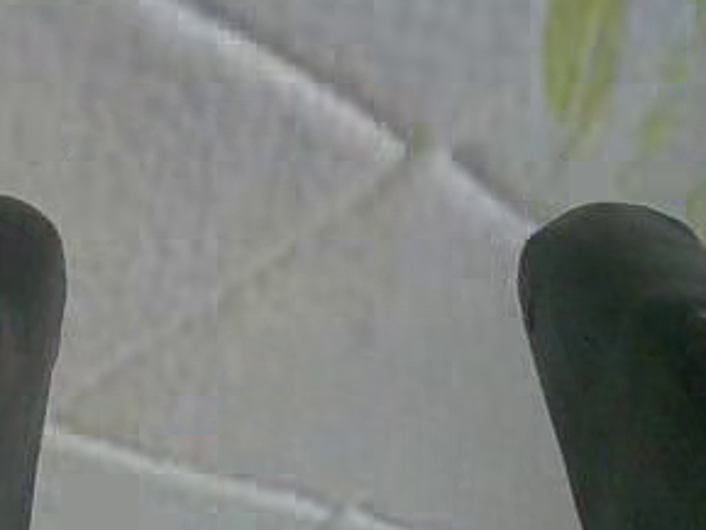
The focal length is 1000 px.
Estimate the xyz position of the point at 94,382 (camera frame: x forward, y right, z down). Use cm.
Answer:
(18.0, -4.7, 2.1)

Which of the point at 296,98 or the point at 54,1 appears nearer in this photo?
the point at 54,1

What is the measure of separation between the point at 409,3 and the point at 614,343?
0.206 feet

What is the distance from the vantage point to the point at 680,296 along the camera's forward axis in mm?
81

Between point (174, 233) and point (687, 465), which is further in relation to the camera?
point (174, 233)

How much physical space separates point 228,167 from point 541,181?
0.173 feet

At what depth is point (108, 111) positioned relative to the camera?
0.437 ft

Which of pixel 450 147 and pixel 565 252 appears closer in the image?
pixel 565 252

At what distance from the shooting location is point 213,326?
175mm

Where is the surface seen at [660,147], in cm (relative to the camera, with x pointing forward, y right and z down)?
(16.9, 5.0, -1.9)

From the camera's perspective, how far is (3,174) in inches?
5.39

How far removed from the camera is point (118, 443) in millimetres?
197

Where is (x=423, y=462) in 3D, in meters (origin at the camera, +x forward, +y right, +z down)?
(0.231, 0.015, 0.044)

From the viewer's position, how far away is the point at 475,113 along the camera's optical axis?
0.151 meters

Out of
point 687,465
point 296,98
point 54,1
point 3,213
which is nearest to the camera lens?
point 687,465

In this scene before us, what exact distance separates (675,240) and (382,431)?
133 millimetres

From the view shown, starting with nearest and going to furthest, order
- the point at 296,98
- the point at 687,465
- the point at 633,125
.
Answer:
the point at 687,465, the point at 296,98, the point at 633,125

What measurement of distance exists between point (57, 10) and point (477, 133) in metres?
0.067

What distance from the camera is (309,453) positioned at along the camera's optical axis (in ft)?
0.711

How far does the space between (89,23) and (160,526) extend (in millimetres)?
140

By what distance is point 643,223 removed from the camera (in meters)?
0.095

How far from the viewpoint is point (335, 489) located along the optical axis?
233mm
